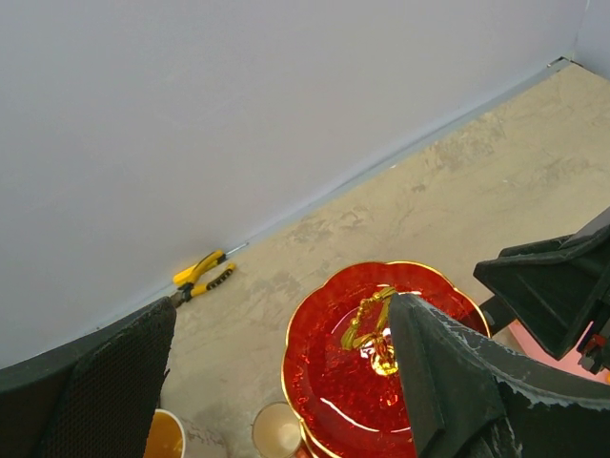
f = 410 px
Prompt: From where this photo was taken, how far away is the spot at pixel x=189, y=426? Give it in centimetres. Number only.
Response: 46.0

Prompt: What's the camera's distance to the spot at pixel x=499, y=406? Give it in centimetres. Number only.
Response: 7.2

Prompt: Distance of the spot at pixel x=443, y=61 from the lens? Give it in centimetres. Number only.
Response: 67.4

